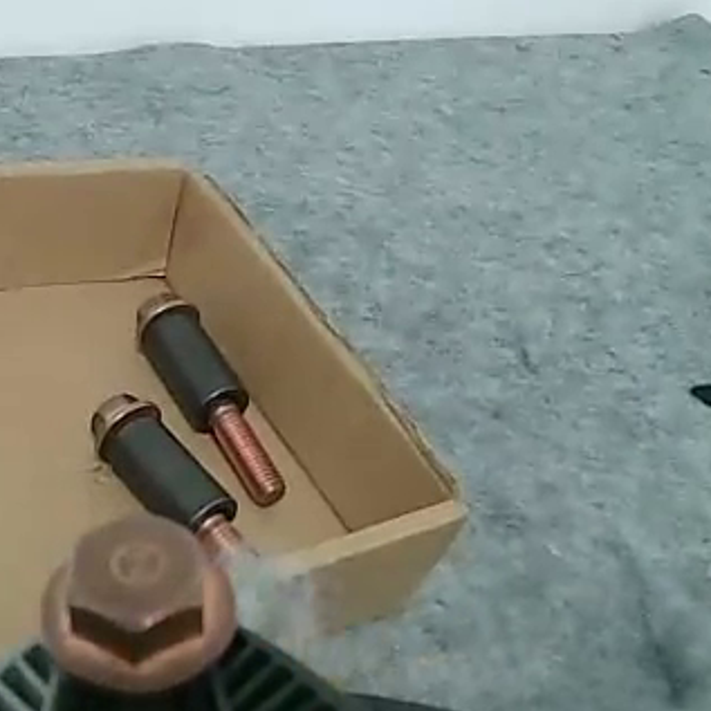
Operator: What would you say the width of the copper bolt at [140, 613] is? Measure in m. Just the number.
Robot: 0.019
